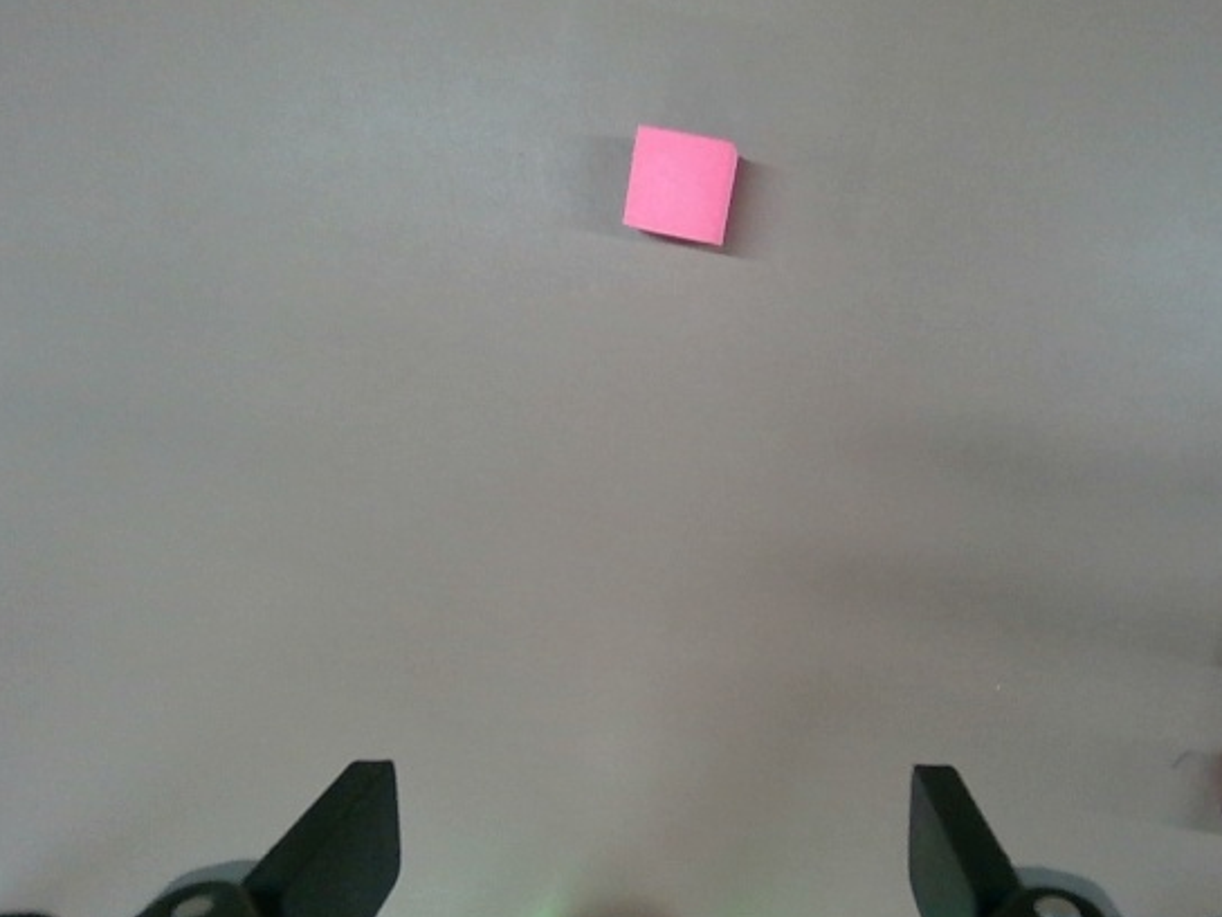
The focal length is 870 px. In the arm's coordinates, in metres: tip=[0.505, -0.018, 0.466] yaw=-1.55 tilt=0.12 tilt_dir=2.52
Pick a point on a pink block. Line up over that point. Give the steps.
Pink block: at (684, 174)
Going straight down, the gripper lands at: (742, 449)
Gap right in the image ≈ -0.030 m
Gap up in the image ≈ 0.181 m
Image right, in the arm's axes = (cos(yaw), sin(yaw)) = (cos(-1.55), sin(-1.55)) = (0.021, -1.000)
Image up, in the arm's axes = (-sin(yaw), cos(yaw)) = (1.000, 0.021)
Move = gap right × image right + gap up × image up = -0.030 × (0.021, -1.000) + 0.181 × (1.000, 0.021) = (0.180, 0.034) m
New position = tip + move = (0.505, -0.018) + (0.180, 0.034) = (0.685, 0.016) m
Length of the move = √(0.180² + 0.034²) = 0.183 m
Lined up to begin with (within 0.02 m)? 0.183 ≥ 0.02, so no
